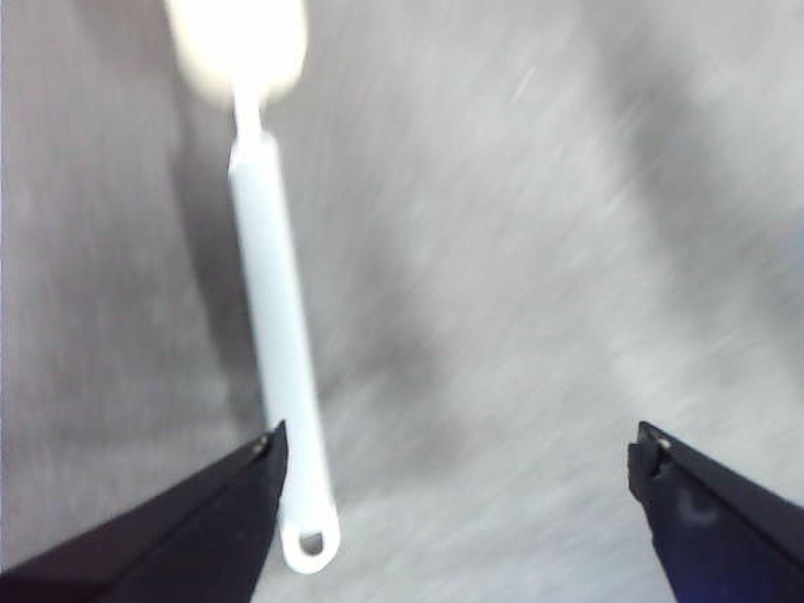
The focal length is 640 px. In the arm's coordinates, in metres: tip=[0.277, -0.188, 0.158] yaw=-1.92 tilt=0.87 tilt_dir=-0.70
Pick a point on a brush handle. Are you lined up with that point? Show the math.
Brush handle: at (283, 344)
Going straight down, the gripper lands at: (326, 528)
Gap right in the picture ≈ -0.027 m
Gap up in the picture ≈ 0.067 m
Picture right, in the arm's axes = (cos(yaw), sin(yaw)) = (cos(-1.92), sin(-1.92)) = (-0.342, -0.940)
Picture up, in the arm's axes = (-sin(yaw), cos(yaw)) = (0.940, -0.342)
Move = gap right × picture right + gap up × picture up = -0.027 × (-0.342, -0.940) + 0.067 × (0.940, -0.342) = (0.072, 0.002) m
Goal = tip + move = (0.277, -0.188) + (0.072, 0.002) = (0.349, -0.186) m
Distance to move = √(0.072² + 0.002²) = 0.072 m
Lined up (within 0.02 m)? 0.072 ≥ 0.02, so no
